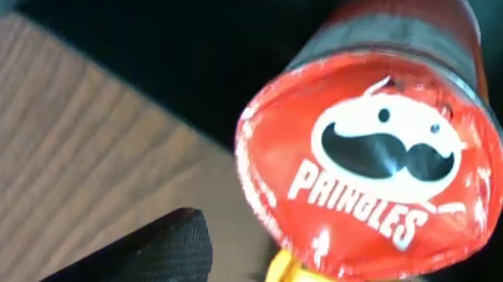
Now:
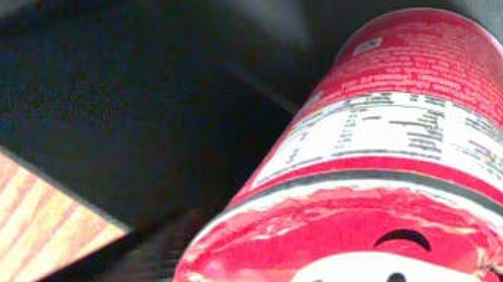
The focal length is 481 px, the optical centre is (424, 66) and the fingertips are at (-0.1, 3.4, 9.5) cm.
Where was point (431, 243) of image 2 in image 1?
[404, 89]
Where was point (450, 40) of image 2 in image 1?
out of view
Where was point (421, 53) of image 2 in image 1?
out of view
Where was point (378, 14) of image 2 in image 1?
out of view
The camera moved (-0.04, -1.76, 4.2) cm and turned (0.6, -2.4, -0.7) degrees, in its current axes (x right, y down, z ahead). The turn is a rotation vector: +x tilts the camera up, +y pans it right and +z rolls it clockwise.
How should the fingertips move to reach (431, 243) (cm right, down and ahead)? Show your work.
Same point in image 1: (404, 89)
Lens distortion: small
Without the rotation = (404, 89) rotated by (-0.6, 2.4, 0.7) degrees = (424, 94)
Parallax in y = 94 - 243 = -149 px
Pixels from centre = 94 - 66 = 28 px
Depth = (focal length * move down - pixels from centre * move ahead) / parallax = (481 * (-1.76) - 28 * 4.2) / (-149) = (-846.56 - 117.6) / (-149) = -964.16 / (-149) = 6.5 cm
Right of the camera = (x - centre x) * depth / focal length = (431 - 424) * 6.5 / 481 = 0.1 cm
Down from the camera = (y - centre y) * depth / focal length = (243 - 66) * 6.5 / 481 = 2.4 cm
From the fingertips = (right, down, depth) - fingertips = (0.1, 2.4, 6.5) - (-0.1, 3.4, 9.5) = (0.2, -1.0, -3.0) cm
Between the fingers? no
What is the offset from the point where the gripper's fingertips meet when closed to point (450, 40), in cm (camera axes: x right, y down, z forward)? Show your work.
Same point in image 1: out of view, so can't triangulate
Depth by eye ~ 13.1 cm
Right of the camera = (x - centre x) * depth / focal length = (450 - 424) * 13.1 / 481 = 0.7 cm
Down from the camera = (y - centre y) * depth / focal length = (40 - 66) * 13.1 / 481 = -0.7 cm
From the fingertips = (right, down, depth) - fingertips = (0.7, -0.7, 13.1) - (-0.1, 3.4, 9.5) = (0.8, -4.1, 3.6) cm
Between the fingers? no
